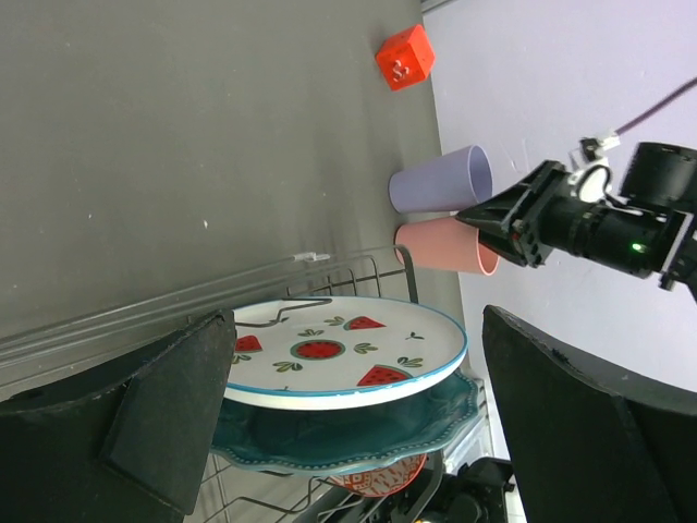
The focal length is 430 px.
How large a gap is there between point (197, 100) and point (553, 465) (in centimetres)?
38.2

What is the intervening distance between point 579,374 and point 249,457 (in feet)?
0.69

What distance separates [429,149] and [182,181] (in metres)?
0.49

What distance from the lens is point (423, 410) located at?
302 millimetres

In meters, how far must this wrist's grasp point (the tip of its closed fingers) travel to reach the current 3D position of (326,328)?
0.21

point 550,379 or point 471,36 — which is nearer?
point 550,379

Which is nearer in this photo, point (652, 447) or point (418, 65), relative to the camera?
point (652, 447)

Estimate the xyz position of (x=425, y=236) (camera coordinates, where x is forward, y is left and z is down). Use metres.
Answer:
(0.582, -0.097, -0.035)

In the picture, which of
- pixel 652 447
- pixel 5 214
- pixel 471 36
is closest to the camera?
pixel 652 447

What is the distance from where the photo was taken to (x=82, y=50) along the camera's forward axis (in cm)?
30.0

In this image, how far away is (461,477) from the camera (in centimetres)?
52.3

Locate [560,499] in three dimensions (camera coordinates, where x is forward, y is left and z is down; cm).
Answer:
(9.1, -4.5, 5.1)

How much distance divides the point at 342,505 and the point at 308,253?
28.8 centimetres

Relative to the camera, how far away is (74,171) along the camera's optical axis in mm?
290

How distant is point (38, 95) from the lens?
0.28 meters

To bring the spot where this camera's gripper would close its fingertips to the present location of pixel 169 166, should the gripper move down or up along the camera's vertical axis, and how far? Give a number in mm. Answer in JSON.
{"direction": "up", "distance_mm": 98}

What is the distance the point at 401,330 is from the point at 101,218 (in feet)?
0.78

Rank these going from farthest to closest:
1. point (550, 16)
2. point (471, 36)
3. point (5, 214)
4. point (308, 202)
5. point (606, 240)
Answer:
1. point (471, 36)
2. point (550, 16)
3. point (308, 202)
4. point (606, 240)
5. point (5, 214)

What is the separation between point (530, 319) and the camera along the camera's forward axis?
762mm

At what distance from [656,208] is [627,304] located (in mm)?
345

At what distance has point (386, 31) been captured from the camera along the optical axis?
0.65 m

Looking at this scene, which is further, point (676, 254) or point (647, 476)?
point (676, 254)

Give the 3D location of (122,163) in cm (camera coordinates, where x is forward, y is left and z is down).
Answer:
(31.7, 17.4, -7.4)

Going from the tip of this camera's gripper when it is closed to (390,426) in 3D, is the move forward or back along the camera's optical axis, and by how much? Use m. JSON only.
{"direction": "forward", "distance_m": 0.128}

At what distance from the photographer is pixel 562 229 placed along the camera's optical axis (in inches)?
17.39

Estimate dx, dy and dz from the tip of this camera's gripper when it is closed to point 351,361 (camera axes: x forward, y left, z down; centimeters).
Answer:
(14.2, 0.3, 4.8)

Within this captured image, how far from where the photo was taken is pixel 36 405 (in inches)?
2.61
